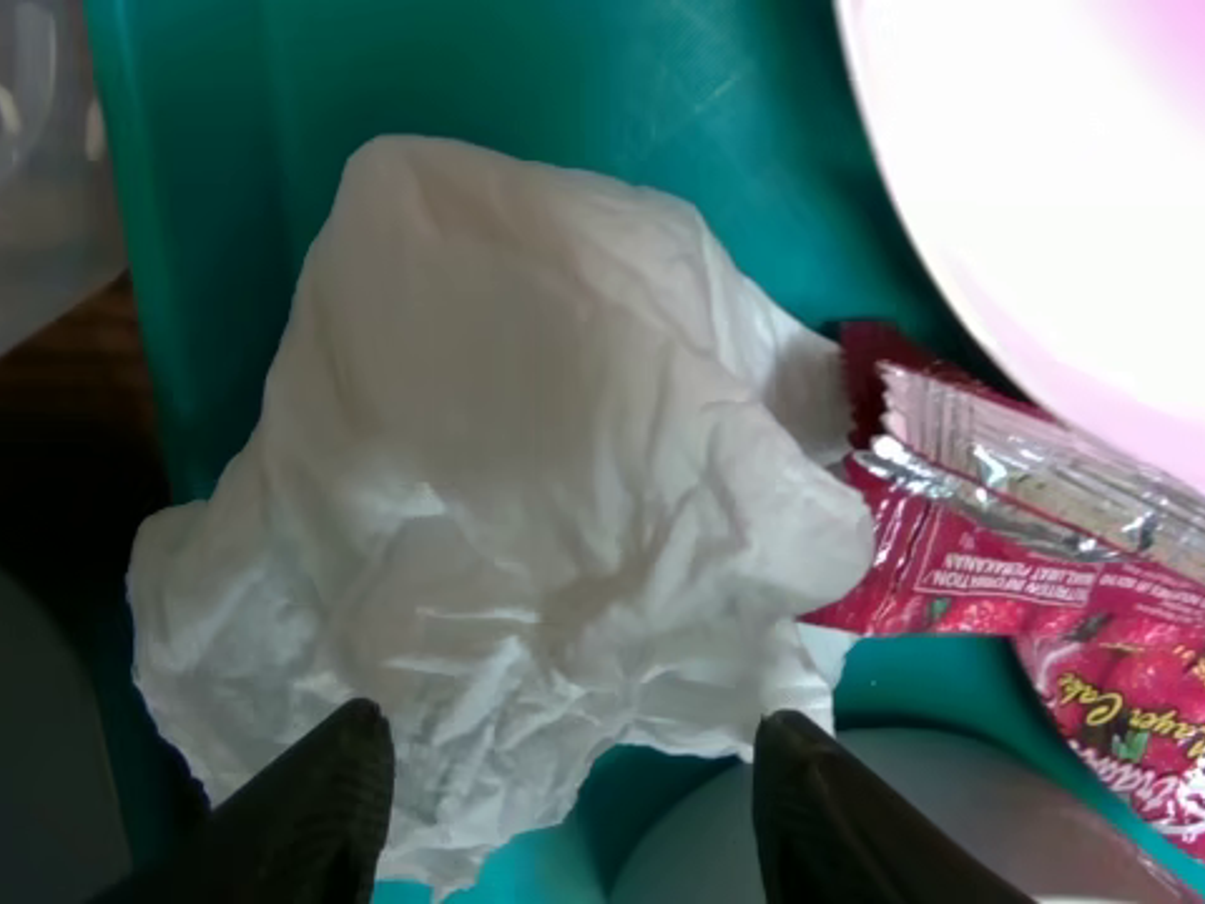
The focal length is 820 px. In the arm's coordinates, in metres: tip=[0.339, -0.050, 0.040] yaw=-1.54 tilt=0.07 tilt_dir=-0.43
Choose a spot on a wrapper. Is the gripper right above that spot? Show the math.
Wrapper: pixel (1100, 616)
Spot straight below the gripper: (569, 736)
Offset right in the picture ~ 0.078 m
Offset up in the picture ~ 0.002 m
Picture right, in the arm's axes = (cos(yaw), sin(yaw)) = (cos(-1.54), sin(-1.54)) = (0.031, -1.000)
Picture up, in the arm's axes = (-sin(yaw), cos(yaw)) = (1.000, 0.031)
Move = offset right * picture right + offset up * picture up = 0.078 * (0.031, -1.000) + 0.002 * (1.000, 0.031) = (0.004, -0.078) m
New position = tip + move = (0.339, -0.050) + (0.004, -0.078) = (0.343, -0.128) m
Distance to move = sqrt(0.004**2 + (-0.078)**2) = 0.078 m
Lined up (within 0.02 m)? 0.078 >= 0.02, so no
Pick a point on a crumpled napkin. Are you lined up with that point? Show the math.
Crumpled napkin: pixel (500, 478)
Spot straight below the gripper: (569, 736)
Offset right in the picture ~ -0.007 m
Offset up in the picture ~ 0.032 m
Picture right, in the arm's axes = (cos(yaw), sin(yaw)) = (cos(-1.54), sin(-1.54)) = (0.031, -1.000)
Picture up, in the arm's axes = (-sin(yaw), cos(yaw)) = (1.000, 0.031)
Move = offset right * picture right + offset up * picture up = -0.007 * (0.031, -1.000) + 0.032 * (1.000, 0.031) = (0.032, 0.008) m
New position = tip + move = (0.339, -0.050) + (0.032, 0.008) = (0.371, -0.042) m
Distance to move = sqrt(0.032**2 + 0.008**2) = 0.033 m
Lined up (within 0.02 m)? 0.033 >= 0.02, so no
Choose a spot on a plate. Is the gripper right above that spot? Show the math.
Plate: pixel (1130, 227)
Spot straight below the gripper: (569, 736)
Offset right in the picture ~ 0.072 m
Offset up in the picture ~ 0.056 m
Picture right, in the arm's axes = (cos(yaw), sin(yaw)) = (cos(-1.54), sin(-1.54)) = (0.031, -1.000)
Picture up, in the arm's axes = (-sin(yaw), cos(yaw)) = (1.000, 0.031)
Move = offset right * picture right + offset up * picture up = 0.072 * (0.031, -1.000) + 0.056 * (1.000, 0.031) = (0.058, -0.070) m
New position = tip + move = (0.339, -0.050) + (0.058, -0.070) = (0.397, -0.120) m
Distance to move = sqrt(0.058**2 + (-0.070)**2) = 0.091 m
Lined up (within 0.02 m)? 0.091 >= 0.02, so no
